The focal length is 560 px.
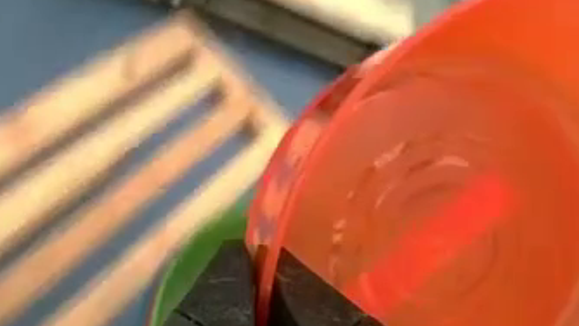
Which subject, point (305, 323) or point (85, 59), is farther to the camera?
point (85, 59)

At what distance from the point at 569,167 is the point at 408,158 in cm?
4.6

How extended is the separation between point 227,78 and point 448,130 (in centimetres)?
18.5

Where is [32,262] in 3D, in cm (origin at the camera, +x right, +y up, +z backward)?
(-10.5, -4.1, -21.6)

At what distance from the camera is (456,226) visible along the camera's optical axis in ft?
0.517

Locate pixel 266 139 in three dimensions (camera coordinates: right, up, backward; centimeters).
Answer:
(-1.4, 1.3, -30.9)

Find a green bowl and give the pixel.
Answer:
[191, 278]

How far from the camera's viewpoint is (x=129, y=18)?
1.849ft

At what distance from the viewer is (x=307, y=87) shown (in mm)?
604

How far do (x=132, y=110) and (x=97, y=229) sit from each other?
73mm

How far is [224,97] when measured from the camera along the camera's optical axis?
314mm

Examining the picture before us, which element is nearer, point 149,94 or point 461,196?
point 461,196

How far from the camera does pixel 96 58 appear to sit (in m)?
0.519

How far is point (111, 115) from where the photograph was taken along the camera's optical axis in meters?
0.277

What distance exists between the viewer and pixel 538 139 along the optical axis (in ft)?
0.519

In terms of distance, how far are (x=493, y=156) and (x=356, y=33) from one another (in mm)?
522

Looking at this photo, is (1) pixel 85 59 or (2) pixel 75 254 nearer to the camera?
(2) pixel 75 254

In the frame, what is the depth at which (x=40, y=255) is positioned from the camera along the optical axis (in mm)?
219
